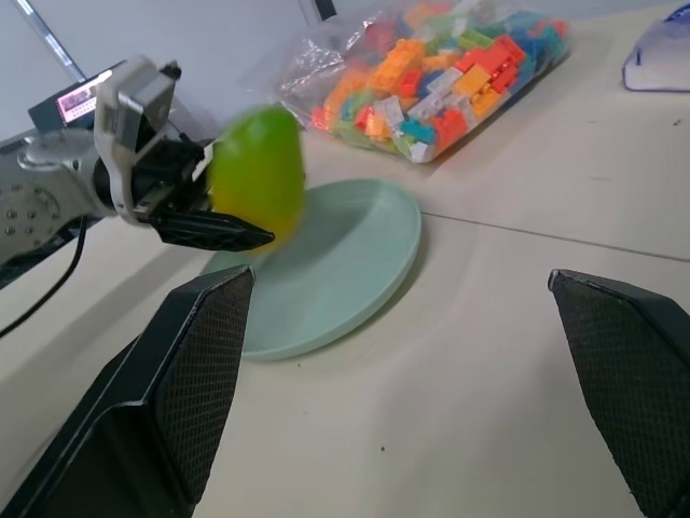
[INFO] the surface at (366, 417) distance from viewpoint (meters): 0.219
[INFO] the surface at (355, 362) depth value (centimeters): 25.0
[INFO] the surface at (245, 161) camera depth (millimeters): 279
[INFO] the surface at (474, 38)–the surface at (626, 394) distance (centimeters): 41.8
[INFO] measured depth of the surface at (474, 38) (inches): 16.1
